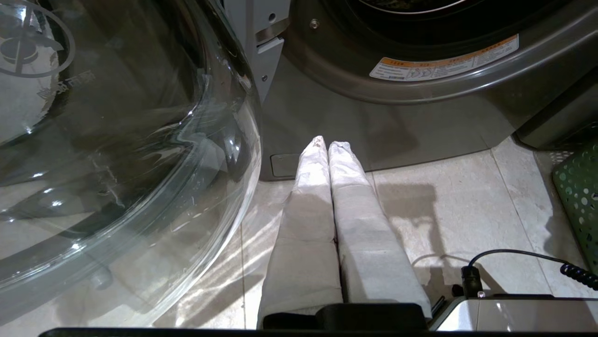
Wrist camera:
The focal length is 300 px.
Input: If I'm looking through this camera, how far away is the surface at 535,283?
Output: 664 mm.
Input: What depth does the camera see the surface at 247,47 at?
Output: 274 mm.
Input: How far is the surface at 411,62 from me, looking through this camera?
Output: 479 mm.
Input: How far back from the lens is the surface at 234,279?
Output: 662 mm.
